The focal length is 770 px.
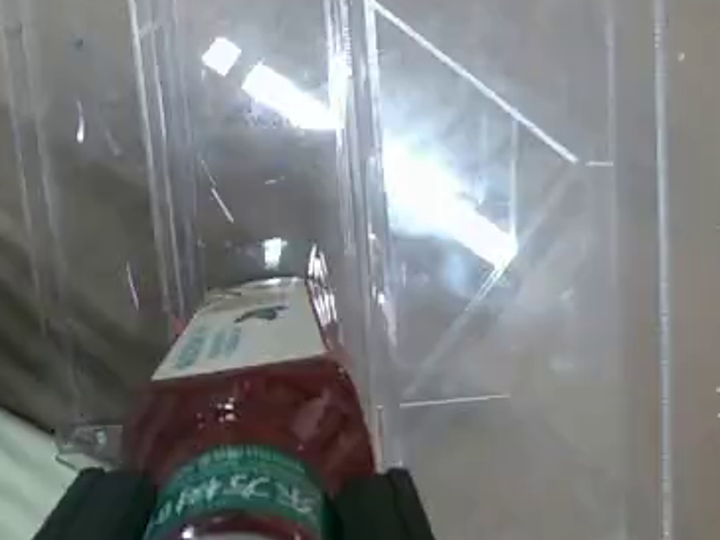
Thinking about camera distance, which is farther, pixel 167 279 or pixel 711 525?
pixel 711 525

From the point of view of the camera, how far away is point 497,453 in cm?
40.2

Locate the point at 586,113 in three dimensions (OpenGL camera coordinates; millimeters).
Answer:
(109, 76, -379)

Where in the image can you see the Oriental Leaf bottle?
(258, 424)

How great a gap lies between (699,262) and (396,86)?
17.5 centimetres

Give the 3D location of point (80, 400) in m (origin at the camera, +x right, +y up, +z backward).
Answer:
(-0.143, -0.067, -0.379)

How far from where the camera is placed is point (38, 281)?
369 mm

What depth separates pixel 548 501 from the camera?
0.409 metres

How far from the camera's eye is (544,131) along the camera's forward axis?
0.378m

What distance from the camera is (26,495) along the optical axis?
38.3 cm

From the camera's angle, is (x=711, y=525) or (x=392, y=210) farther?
(x=711, y=525)

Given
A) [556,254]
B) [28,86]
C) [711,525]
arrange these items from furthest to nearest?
[711,525]
[556,254]
[28,86]

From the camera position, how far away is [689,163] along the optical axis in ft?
1.270

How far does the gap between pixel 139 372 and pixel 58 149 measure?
11.8 cm

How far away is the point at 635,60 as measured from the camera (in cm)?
37.7

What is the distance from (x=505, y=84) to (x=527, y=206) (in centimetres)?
6.0

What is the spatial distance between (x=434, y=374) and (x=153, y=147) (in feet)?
0.589

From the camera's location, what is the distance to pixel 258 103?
0.364m
